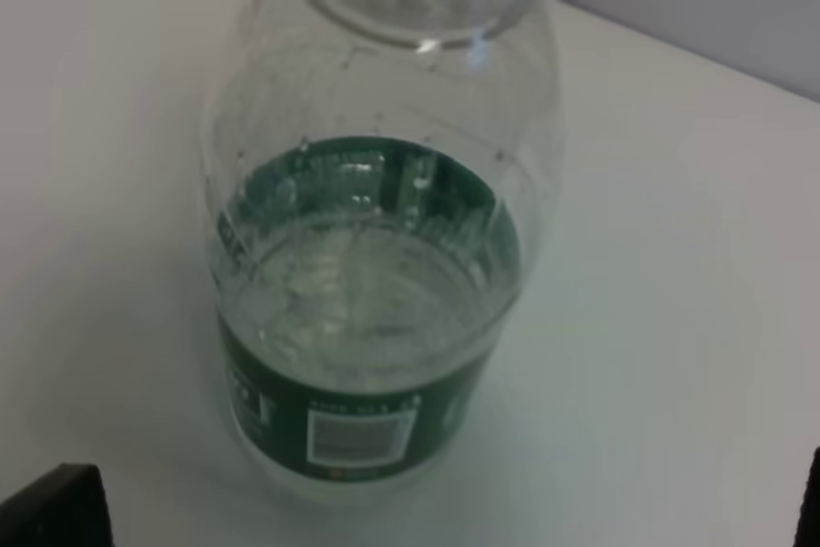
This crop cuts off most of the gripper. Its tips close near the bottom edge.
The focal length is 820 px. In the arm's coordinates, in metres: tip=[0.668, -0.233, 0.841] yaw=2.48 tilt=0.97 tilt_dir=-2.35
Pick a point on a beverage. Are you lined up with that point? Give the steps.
Beverage: pixel (361, 306)
Where the gripper would land if lowered vertically: below the image
Error right in the image ≈ -0.013 m
Error up in the image ≈ 0.079 m
Image right, in the arm's axes = (cos(yaw), sin(yaw)) = (cos(2.48), sin(2.48)) = (-0.789, 0.614)
Image up, in the arm's axes = (-sin(yaw), cos(yaw)) = (-0.614, -0.789)
Move = error right * image right + error up * image up = -0.013 * (-0.789, 0.614) + 0.079 * (-0.614, -0.789) = (-0.038, -0.070) m
Target = tip + move = (0.668, -0.233) + (-0.038, -0.070) = (0.630, -0.303) m
Distance to move = sqrt((-0.038)^2 + (-0.070)^2) = 0.080 m
Lined up (within 0.02 m)? 0.080 >= 0.02, so no
